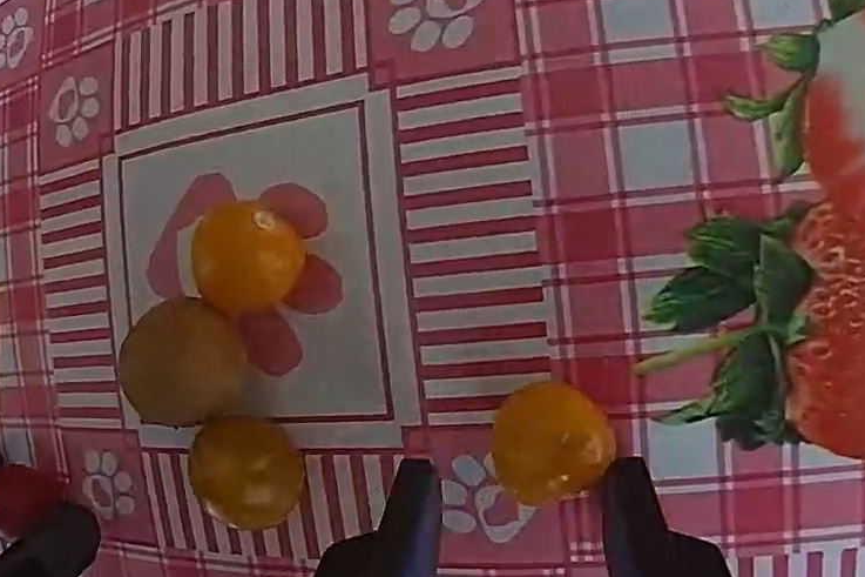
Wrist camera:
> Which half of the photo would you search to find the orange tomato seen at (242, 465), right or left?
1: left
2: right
1
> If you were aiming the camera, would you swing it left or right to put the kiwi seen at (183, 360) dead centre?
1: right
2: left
2
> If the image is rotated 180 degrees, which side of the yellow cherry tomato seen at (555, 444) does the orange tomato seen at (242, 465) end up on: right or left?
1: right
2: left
1
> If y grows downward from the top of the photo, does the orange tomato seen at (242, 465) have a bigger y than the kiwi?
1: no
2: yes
2
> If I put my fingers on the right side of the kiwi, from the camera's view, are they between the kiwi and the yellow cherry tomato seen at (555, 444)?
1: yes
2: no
1
